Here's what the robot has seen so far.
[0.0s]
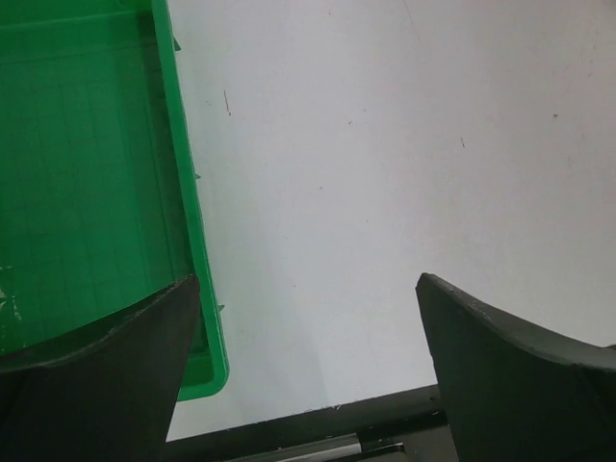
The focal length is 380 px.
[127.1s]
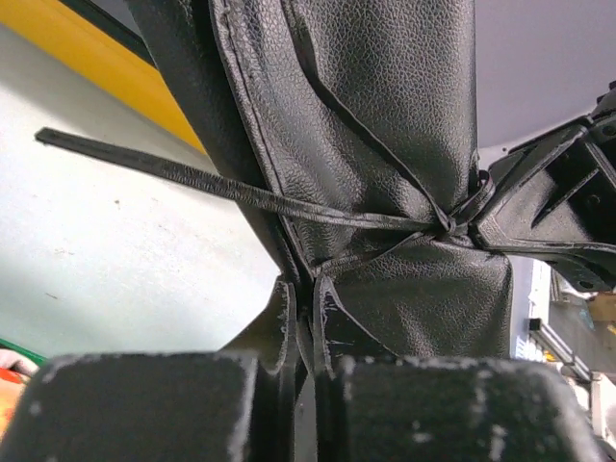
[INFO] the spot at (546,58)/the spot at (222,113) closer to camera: the spot at (222,113)
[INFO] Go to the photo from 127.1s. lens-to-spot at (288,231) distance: 13.4 centimetres
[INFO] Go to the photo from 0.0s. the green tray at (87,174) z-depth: 36.6 centimetres
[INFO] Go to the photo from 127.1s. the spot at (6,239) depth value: 31.5 centimetres
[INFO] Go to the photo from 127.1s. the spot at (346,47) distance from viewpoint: 13.0 centimetres
